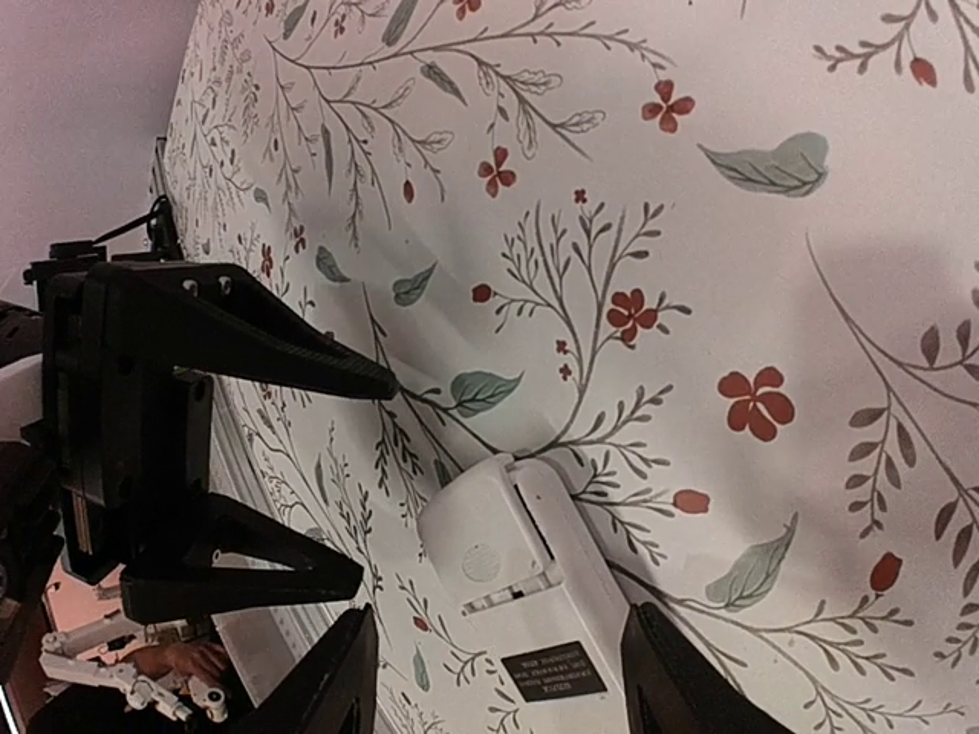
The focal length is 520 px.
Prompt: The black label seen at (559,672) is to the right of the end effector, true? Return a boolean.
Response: true

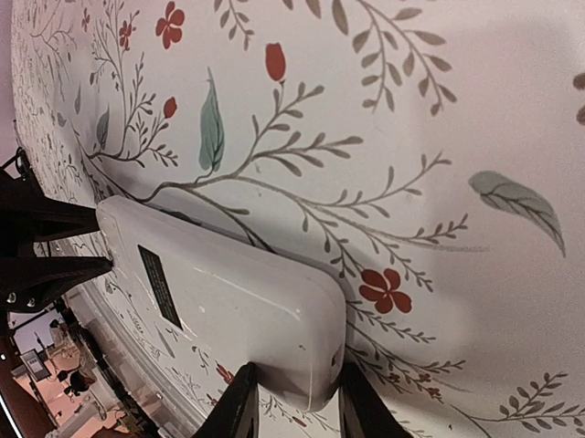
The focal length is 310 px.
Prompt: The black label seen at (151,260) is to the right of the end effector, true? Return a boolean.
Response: false

